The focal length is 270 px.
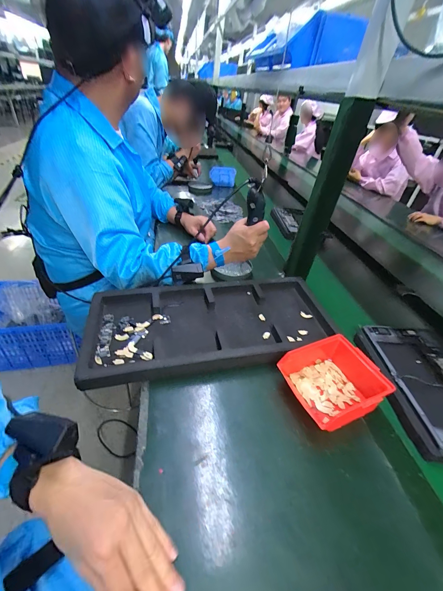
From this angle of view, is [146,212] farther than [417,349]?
Yes

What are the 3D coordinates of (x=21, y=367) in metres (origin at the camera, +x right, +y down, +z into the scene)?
(-0.894, 0.319, 1.188)

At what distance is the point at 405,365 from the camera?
1.657ft

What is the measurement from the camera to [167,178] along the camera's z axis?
1.213m

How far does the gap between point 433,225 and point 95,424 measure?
5.713 ft

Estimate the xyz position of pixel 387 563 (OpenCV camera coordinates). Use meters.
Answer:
(0.186, 0.299, 0.297)

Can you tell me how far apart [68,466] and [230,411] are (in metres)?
0.223

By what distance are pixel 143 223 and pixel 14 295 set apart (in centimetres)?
95.2

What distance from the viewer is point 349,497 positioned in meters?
0.343

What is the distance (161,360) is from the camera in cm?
44.7

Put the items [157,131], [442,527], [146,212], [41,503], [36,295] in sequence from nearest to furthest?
1. [41,503]
2. [442,527]
3. [146,212]
4. [157,131]
5. [36,295]

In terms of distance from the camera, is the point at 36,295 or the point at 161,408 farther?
the point at 36,295

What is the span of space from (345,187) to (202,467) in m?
1.872

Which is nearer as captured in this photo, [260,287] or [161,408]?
[161,408]

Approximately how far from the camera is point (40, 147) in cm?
57.4

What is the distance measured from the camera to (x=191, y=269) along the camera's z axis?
0.605m

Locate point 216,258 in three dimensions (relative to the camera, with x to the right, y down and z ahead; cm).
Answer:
(-1.2, -8.7, 61.8)

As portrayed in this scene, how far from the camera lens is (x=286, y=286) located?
650 mm

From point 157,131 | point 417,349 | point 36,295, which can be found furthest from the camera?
point 36,295

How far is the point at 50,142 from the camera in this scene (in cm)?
56.8

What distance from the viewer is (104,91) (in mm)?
576

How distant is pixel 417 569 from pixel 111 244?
0.674 meters

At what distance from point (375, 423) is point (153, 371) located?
363 millimetres
